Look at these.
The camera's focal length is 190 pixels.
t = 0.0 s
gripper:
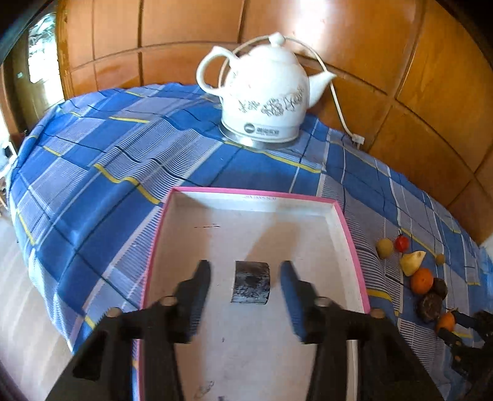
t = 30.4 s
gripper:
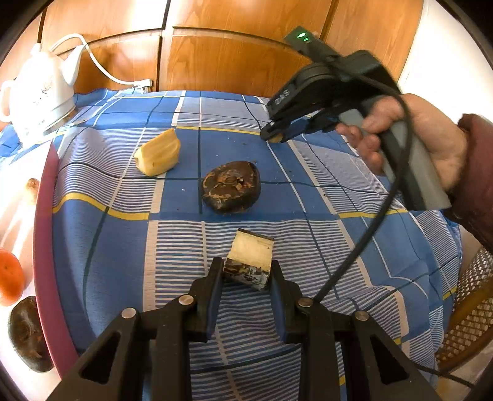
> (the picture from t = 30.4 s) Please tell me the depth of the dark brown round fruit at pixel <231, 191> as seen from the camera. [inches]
Seen from the camera, the dark brown round fruit at pixel <231, 191> lies at a depth of 5.4 inches.
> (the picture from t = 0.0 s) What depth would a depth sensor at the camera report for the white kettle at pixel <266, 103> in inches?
The white kettle at pixel <266, 103> is at a depth of 10.0 inches.
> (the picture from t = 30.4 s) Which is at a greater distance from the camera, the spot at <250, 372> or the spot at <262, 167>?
From the camera's viewpoint, the farther of the spot at <250, 372> and the spot at <262, 167> is the spot at <262, 167>.
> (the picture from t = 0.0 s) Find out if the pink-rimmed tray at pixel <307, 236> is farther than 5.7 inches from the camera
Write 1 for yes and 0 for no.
1
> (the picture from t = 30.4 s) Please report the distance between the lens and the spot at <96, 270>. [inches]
The distance from the camera to the spot at <96, 270> comes out to 3.0 inches.
